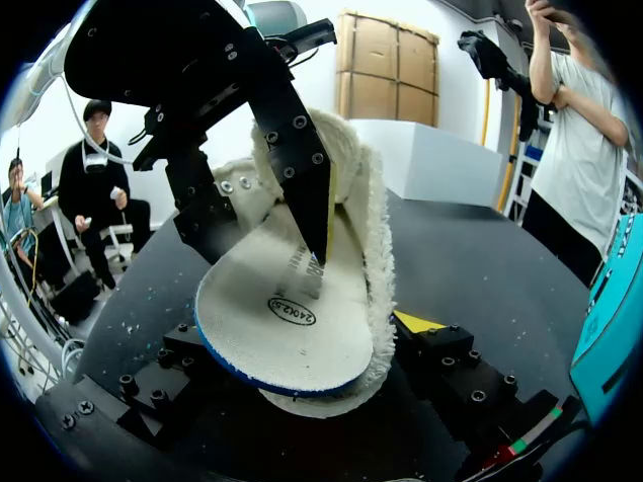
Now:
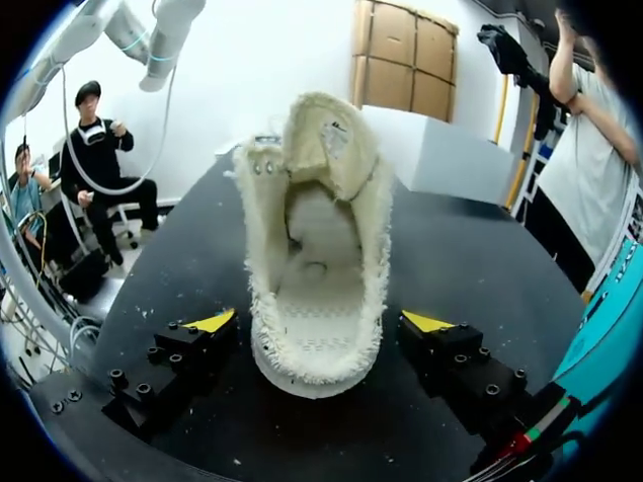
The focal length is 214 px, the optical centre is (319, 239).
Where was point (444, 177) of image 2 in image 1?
[434, 183]
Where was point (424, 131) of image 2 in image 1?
[413, 137]
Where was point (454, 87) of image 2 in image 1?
[437, 97]
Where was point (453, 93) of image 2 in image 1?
[437, 104]
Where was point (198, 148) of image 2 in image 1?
hidden
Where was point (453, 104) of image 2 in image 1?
[437, 115]
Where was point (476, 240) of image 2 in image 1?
[473, 241]
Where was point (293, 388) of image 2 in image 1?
[295, 407]
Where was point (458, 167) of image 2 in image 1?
[448, 172]
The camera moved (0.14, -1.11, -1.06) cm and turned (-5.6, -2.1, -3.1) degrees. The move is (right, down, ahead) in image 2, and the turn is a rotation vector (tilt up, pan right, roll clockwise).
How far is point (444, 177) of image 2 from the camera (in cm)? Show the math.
In image 1: (434, 183)
Lens distortion: too large to triangulate
Depth ~ 35.0 cm
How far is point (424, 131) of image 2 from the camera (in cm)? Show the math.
In image 1: (413, 137)
Lens distortion: too large to triangulate
Depth ~ 29.5 cm
